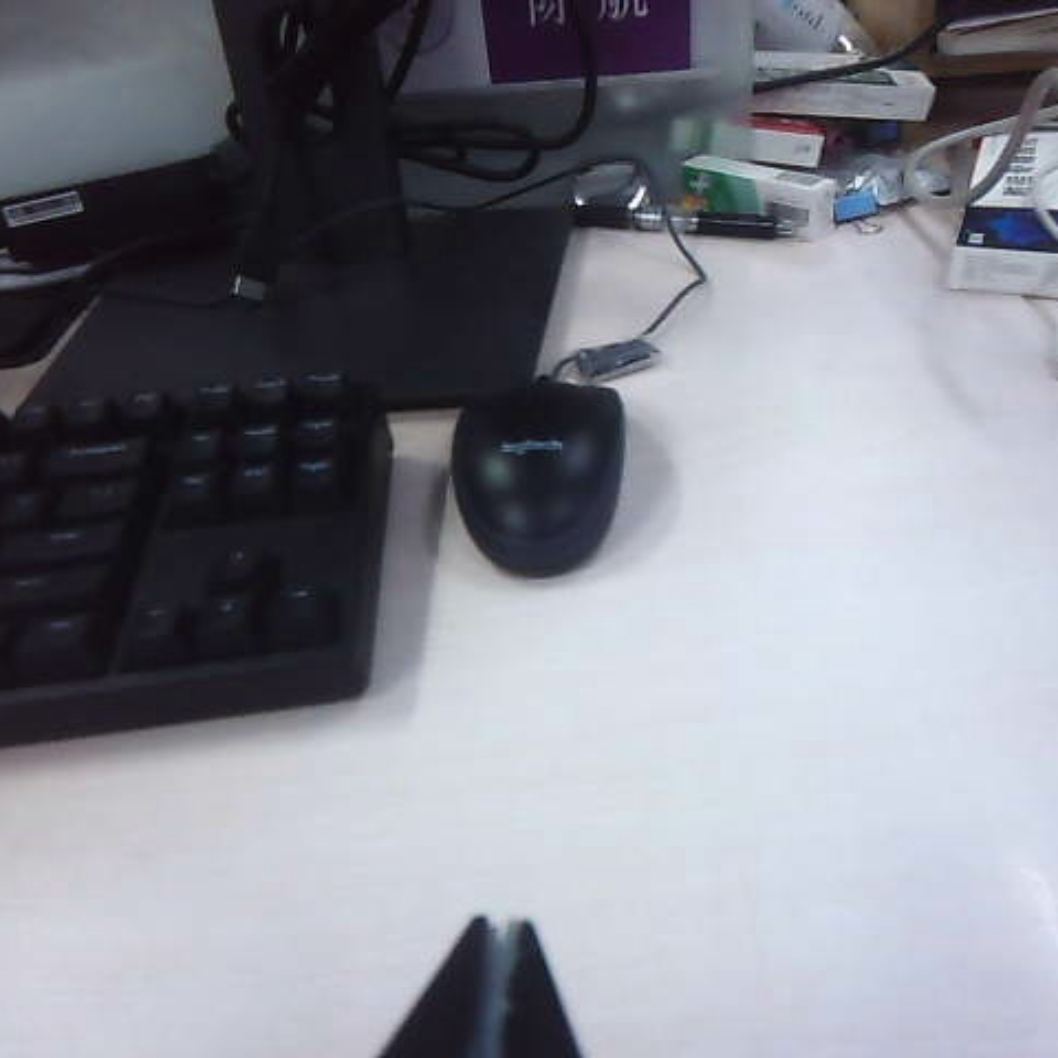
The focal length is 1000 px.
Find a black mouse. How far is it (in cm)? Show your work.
Position in the image: (538, 450)
Edges: (451, 464), (617, 488)
Size in the image = √((617 − 451)² + (488 − 464)²) = 168 px
Physical size ≈ 5.6 cm
Distance = focal length × physical size / size in the image = 1000 × 5.6 / 168 = 33.3 cm
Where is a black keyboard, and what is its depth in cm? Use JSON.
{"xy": [146, 560], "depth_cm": 30.3}
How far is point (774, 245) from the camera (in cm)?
53.9
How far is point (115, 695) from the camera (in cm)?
27.1
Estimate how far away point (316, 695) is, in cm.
28.0
